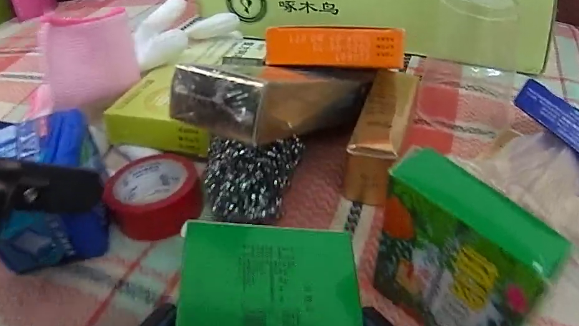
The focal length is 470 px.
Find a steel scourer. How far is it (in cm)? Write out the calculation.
Pixel: (253, 178)
Opposite edges: (203, 177), (290, 181)
Span in the image = √((290 - 203)² + (181 - 177)²) = 87 px
Actual span ≈ 3.9 cm
Distance = focal length × actual span / span in the image = 470 × 3.9 / 87 = 21.1 cm
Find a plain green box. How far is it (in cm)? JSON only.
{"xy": [267, 308], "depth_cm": 12.9}
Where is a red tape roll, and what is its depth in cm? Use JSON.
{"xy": [153, 197], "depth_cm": 21.6}
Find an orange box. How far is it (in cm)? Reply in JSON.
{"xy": [337, 46], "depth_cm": 20.9}
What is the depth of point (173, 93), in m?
0.165
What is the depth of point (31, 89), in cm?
36.5
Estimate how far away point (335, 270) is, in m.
0.139
